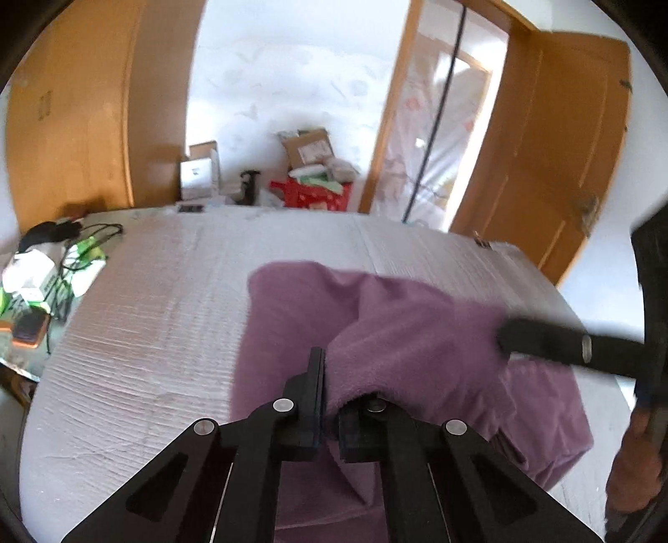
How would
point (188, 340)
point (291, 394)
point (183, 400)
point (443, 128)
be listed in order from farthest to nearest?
point (443, 128)
point (188, 340)
point (183, 400)
point (291, 394)

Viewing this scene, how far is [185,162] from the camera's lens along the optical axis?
0.95 m

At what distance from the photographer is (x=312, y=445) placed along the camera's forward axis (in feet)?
0.21

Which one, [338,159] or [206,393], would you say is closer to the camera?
[206,393]

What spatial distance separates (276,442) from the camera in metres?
0.06

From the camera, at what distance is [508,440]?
5.73 inches

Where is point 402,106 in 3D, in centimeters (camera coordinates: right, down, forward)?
(41.7, -109.6, 123.7)

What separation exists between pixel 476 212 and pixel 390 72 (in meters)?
1.08

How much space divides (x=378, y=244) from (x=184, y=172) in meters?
1.06

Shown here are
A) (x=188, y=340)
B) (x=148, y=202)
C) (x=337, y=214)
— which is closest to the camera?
(x=188, y=340)

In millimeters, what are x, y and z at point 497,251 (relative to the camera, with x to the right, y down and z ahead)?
(376, -83, 499)

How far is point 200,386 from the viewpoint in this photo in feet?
0.56

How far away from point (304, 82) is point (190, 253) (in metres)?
1.09

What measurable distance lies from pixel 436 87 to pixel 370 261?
1.57 m

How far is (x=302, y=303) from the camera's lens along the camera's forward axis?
18.5 centimetres

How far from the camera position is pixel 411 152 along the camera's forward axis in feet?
4.79

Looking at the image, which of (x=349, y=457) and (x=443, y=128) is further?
(x=443, y=128)

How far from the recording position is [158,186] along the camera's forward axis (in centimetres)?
80.0

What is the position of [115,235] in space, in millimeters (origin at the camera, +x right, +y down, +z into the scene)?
(-570, -136, 486)

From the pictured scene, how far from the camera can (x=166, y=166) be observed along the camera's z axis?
32.64 inches

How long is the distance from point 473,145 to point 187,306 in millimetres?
1962

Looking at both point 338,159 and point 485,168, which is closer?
point 338,159

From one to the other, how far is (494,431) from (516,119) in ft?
5.68
